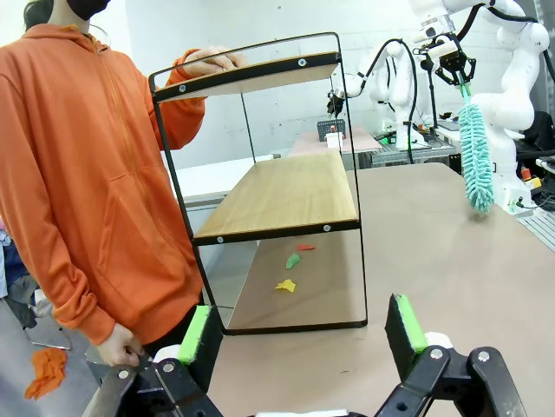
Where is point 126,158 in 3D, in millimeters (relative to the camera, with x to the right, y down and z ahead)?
(-277, -100, 522)

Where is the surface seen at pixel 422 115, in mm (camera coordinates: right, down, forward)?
(1355, -911, 2641)

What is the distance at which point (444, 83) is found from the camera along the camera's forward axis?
3.195 meters

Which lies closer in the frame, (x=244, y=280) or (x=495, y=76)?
(x=244, y=280)

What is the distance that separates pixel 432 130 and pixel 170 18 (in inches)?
92.50

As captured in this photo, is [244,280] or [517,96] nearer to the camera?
[244,280]

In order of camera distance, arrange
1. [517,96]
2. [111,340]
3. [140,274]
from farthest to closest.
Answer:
[517,96], [140,274], [111,340]

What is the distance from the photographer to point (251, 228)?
0.371 metres

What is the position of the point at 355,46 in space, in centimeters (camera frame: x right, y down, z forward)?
(87.5, -189.4, 316.1)

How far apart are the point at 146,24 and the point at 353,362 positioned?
2.370 metres

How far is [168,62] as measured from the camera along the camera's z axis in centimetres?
218.9

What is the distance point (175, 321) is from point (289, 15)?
3522mm

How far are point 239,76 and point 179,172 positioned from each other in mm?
1475

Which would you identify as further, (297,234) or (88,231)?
(88,231)

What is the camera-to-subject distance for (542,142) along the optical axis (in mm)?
1928

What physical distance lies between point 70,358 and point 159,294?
5.356ft

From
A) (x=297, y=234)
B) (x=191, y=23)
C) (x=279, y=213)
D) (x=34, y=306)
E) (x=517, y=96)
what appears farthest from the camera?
(x=191, y=23)

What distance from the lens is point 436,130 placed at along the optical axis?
218.0 centimetres

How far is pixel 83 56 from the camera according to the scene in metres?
0.446

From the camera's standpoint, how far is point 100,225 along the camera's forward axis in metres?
0.461

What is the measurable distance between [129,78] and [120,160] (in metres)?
0.216

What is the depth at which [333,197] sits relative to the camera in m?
0.414

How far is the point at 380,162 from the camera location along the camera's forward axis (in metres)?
1.960
